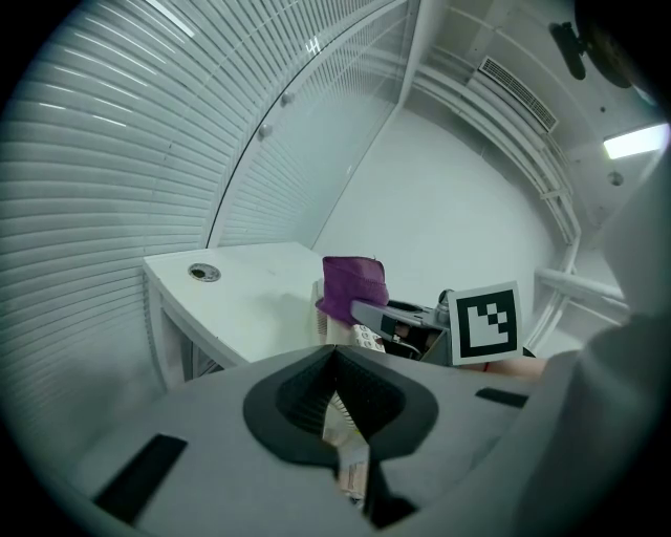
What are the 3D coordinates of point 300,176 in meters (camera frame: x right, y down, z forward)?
(-0.147, -0.400, 0.632)

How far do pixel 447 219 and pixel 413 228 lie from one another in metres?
0.38

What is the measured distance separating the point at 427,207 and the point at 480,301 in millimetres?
1516

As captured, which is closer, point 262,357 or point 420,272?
point 262,357

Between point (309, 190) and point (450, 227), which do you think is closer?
point (309, 190)

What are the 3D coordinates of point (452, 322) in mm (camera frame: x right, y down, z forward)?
(102, 47, 114)

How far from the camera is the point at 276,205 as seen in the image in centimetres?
59.5

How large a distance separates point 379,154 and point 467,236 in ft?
3.86

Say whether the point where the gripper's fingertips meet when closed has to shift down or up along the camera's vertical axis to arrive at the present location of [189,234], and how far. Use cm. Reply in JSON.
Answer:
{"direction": "up", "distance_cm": 13.3}

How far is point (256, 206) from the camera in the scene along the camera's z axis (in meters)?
0.49

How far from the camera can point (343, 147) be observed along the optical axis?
0.82 metres

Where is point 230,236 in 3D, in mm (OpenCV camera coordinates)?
(-328, -100, 445)

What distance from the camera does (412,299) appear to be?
144.0cm

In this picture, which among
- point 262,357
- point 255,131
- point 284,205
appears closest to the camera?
point 262,357

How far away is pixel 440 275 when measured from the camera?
137.9 centimetres

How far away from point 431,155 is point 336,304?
5.945ft

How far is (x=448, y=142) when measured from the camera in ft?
4.01

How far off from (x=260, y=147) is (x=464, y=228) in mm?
1785

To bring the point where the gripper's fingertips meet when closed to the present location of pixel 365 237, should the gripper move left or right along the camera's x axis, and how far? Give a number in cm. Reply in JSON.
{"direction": "right", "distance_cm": 26.9}

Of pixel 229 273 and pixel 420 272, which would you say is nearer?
pixel 229 273

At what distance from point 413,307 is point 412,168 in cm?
156.7

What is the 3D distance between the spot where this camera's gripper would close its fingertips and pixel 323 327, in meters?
0.14

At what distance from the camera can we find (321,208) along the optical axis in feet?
3.62

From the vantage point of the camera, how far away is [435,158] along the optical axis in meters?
1.24

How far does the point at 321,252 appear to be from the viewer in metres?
1.44

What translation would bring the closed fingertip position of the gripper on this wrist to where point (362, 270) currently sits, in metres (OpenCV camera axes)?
(0.030, -0.051, 0.103)

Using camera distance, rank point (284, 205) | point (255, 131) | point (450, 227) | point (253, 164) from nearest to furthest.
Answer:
point (255, 131)
point (253, 164)
point (284, 205)
point (450, 227)
